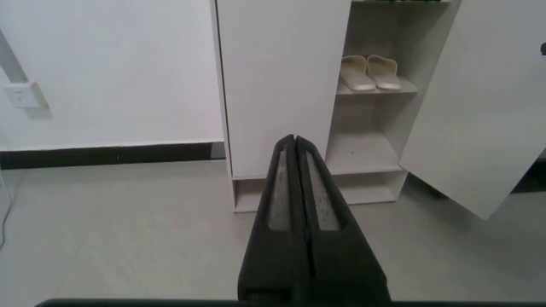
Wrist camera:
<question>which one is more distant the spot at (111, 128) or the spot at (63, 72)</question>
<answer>Probably the spot at (111, 128).</answer>
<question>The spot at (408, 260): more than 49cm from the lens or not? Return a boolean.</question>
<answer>True</answer>
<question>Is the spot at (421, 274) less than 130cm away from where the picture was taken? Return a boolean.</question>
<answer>True</answer>
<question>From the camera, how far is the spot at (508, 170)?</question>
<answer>Somewhere near 55.0cm.</answer>
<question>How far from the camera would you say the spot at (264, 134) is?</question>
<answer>The depth is 62.8cm.</answer>
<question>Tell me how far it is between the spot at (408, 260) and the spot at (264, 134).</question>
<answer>Roughly 48.8cm in a straight line.</answer>
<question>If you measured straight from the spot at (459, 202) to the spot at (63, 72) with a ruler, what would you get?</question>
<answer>~106.8cm</answer>
